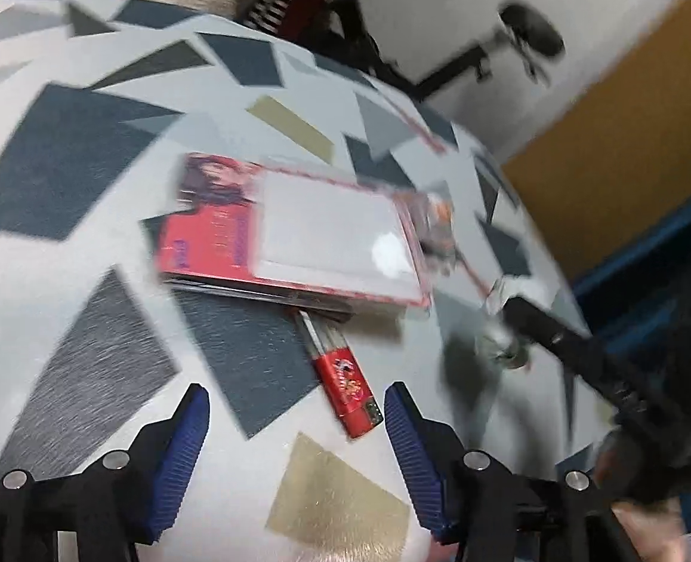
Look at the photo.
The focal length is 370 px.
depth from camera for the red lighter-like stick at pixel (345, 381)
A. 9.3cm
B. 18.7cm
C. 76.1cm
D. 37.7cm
B. 18.7cm
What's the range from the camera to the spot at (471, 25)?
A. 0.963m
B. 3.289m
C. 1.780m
A. 0.963m
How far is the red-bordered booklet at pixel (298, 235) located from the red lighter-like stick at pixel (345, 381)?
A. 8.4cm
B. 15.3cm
A. 8.4cm
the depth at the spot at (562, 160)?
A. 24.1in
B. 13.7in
A. 24.1in
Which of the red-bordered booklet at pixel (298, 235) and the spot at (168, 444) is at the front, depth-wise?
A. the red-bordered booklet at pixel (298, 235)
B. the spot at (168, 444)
B. the spot at (168, 444)
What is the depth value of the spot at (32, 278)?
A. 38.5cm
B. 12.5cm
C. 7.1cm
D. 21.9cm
B. 12.5cm
